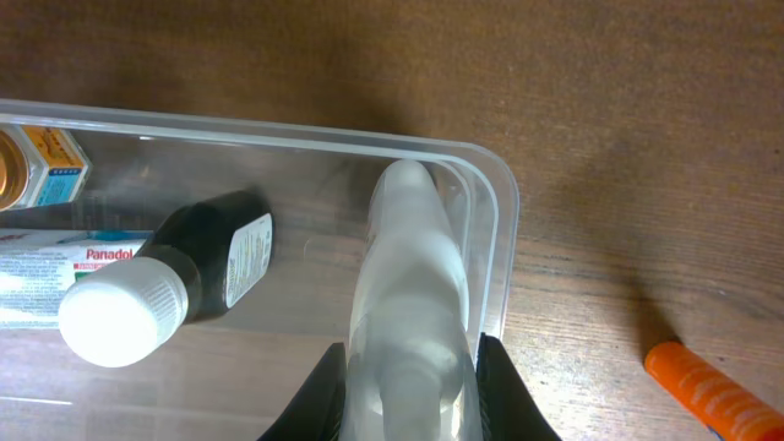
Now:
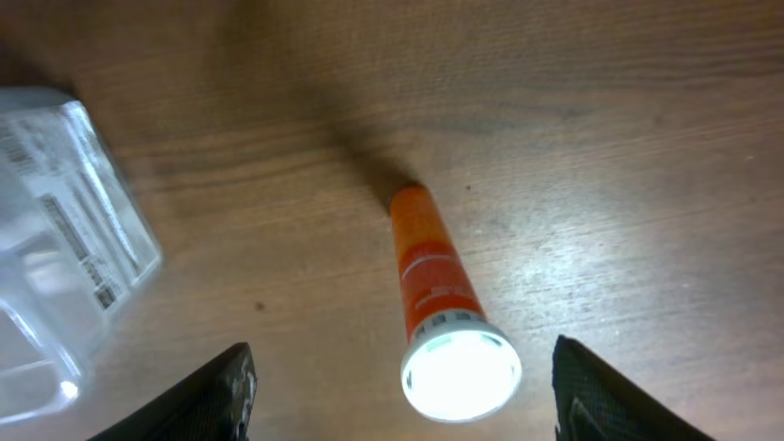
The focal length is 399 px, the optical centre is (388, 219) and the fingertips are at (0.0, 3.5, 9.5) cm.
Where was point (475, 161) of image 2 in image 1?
[738, 338]
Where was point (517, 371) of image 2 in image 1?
out of view
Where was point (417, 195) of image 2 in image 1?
[684, 351]
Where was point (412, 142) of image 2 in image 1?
[693, 305]
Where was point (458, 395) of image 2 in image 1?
out of view
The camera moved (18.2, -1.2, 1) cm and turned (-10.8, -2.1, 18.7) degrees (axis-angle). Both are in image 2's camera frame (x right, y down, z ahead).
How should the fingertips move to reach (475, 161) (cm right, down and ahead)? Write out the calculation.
Same point in image 1: (738, 338)
Lens distortion: small
With the camera's turn undone = (738, 338) rotated by (10.8, 2.1, -18.7) degrees = (769, 142)
Parallax in x = 769 - 475 = 294 px
Pixels from centre = 769 - 388 = 381 px
Depth = (focal length * move right - pixels from centre * move ahead) / parallax = (399 * 18.2 - 381 * 1) / 294 = (7261.8 - 381) / 294 = 6880.8 / 294 = 23.4 cm
Right of the camera = (x - centre x) * depth / focal length = (475 - 388) * 23.4 / 399 = 5.1 cm
Down from the camera = (y - centre y) * depth / focal length = (161 - 219) * 23.4 / 399 = -3.4 cm
Offset = (right, down, depth) - fingertips = (5.1, -3.4, 23.4) - (0.0, 3.5, 9.5) = (5.1, -6.9, 13.9) cm
Would closing now pinch that exact spot? no
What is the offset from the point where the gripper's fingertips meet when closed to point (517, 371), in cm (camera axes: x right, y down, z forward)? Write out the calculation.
Same point in image 1: out of view, so can't triangulate
Depth ~ 11.1 cm
Right of the camera = (x - centre x) * depth / focal length = (517 - 388) * 11.1 / 399 = 3.6 cm
Down from the camera = (y - centre y) * depth / focal length = (371 - 219) * 11.1 / 399 = 4.2 cm
Offset = (right, down, depth) - fingertips = (3.6, 4.2, 11.1) - (0.0, 3.5, 9.5) = (3.6, 0.7, 1.6) cm
Would closing now pinch that exact spot? maybe
